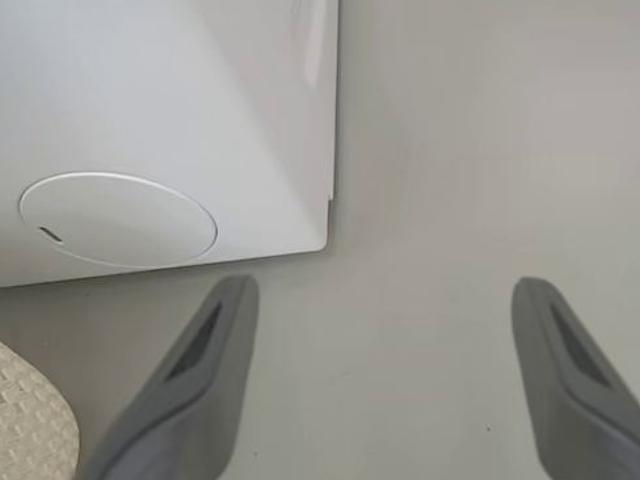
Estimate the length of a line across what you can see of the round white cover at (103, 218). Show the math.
Actual span ≈ 10.8 cm
Edge pixels: (19, 209), (217, 232)
Span in pixels = √((217 - 19)² + (232 - 209)²) = 199 px
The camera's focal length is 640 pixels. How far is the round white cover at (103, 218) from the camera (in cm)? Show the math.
Distance from the camera = focal length × actual span / span in pixels = 640 × 10.8 / 199 = 34.7 cm
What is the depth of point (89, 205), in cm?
34.7
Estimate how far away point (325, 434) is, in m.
0.385
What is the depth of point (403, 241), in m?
0.419
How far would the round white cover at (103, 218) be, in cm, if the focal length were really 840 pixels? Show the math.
Distance from the camera = focal length × actual span / span in pixels = 840 × 10.8 / 199 = 45.6 cm
